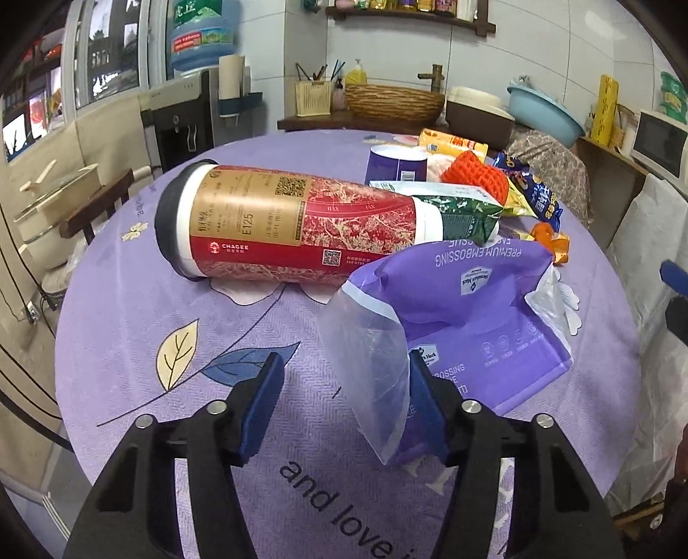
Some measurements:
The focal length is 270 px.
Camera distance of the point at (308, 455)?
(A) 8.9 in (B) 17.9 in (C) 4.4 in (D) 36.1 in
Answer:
C
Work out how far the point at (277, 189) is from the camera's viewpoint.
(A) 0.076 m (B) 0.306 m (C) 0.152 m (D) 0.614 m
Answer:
C
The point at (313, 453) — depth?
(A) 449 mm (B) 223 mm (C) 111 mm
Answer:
C
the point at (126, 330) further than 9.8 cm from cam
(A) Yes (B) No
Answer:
A
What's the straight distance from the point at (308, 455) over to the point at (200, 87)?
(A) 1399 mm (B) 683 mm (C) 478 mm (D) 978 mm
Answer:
D
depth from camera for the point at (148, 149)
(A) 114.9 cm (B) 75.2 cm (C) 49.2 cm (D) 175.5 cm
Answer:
B
